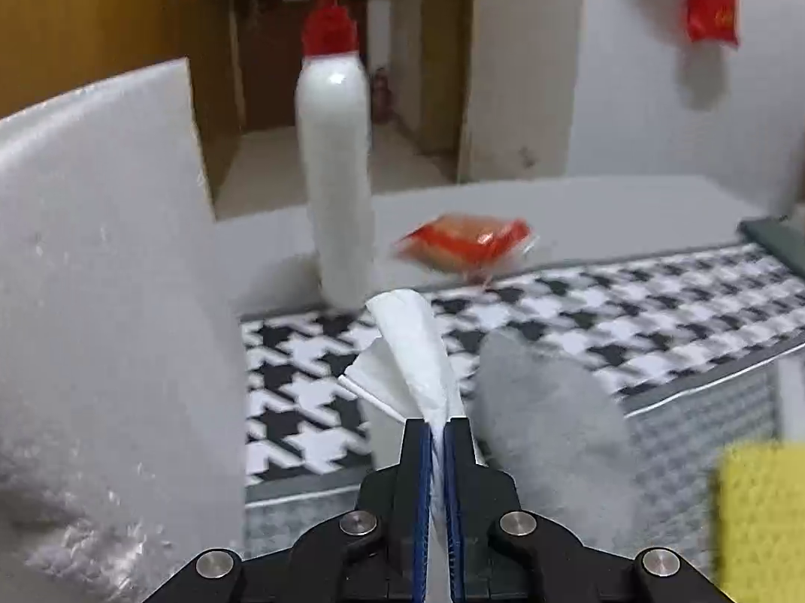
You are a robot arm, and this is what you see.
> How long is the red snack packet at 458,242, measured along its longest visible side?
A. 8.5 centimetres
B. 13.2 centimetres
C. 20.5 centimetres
A
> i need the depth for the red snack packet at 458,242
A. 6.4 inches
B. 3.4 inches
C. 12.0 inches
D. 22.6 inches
C
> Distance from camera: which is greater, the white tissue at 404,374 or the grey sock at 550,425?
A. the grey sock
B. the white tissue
A
